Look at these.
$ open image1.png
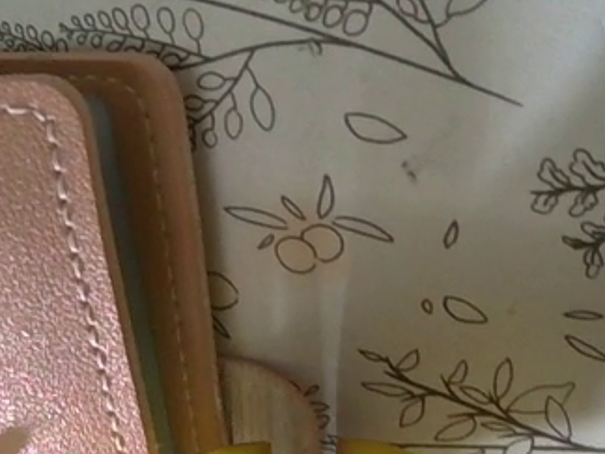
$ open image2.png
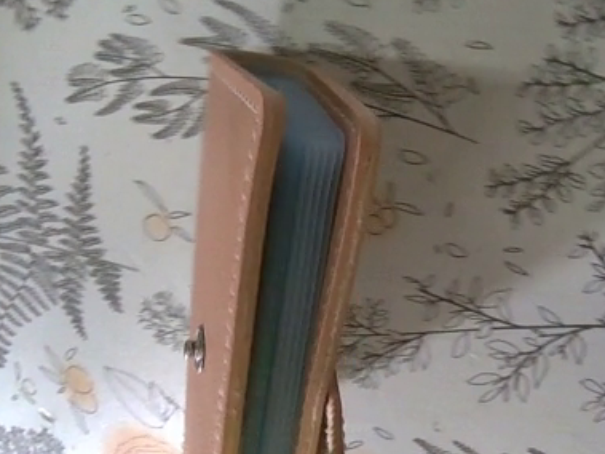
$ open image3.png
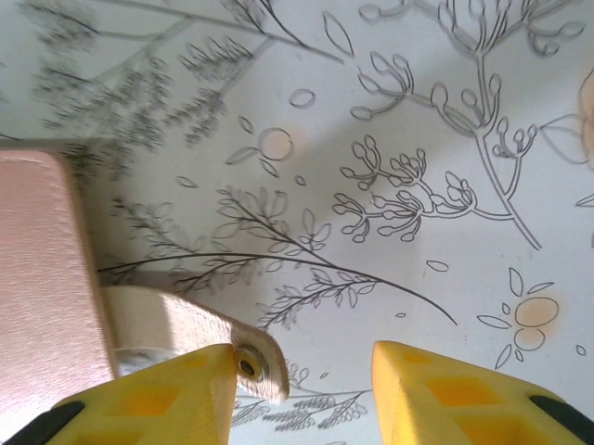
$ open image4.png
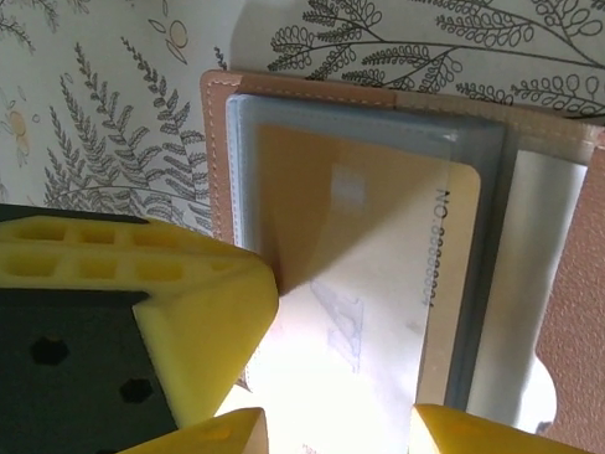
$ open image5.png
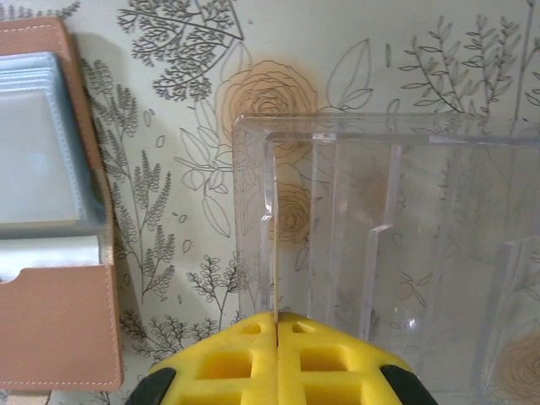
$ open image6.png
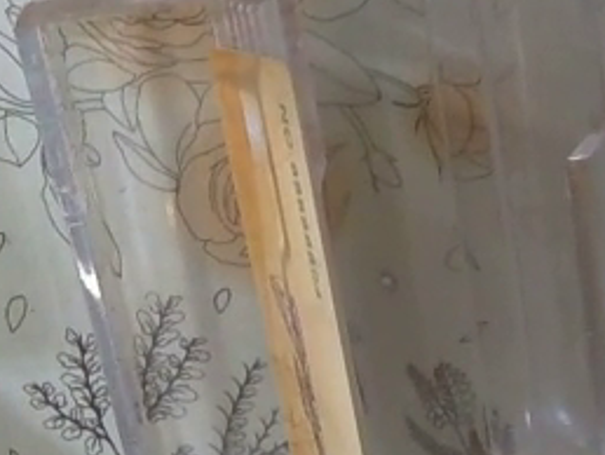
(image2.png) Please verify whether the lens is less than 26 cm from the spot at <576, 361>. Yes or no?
yes
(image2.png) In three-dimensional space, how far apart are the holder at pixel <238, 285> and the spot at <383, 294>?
The distance is about 7.3 cm.
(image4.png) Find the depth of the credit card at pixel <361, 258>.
Looks like 10.6 cm.
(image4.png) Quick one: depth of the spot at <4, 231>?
11.1 cm.
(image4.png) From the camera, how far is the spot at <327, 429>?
The depth is 13.3 cm.
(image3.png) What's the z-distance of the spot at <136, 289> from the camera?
Around 10.5 cm.
